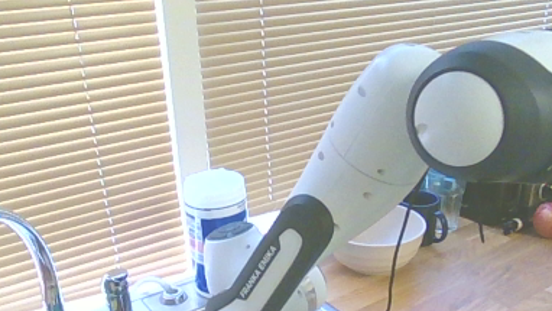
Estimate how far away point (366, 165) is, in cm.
54.5
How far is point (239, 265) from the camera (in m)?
0.763
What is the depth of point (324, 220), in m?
0.568
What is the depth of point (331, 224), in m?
0.571
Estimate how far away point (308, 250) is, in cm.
58.0
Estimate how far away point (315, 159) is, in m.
0.589
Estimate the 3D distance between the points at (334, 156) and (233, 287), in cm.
19.6
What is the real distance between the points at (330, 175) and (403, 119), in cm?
9.6
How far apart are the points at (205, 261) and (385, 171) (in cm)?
32.5
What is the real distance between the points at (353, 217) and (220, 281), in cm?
26.3
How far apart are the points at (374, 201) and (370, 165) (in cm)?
4.3
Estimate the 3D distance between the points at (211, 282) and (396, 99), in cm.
38.9
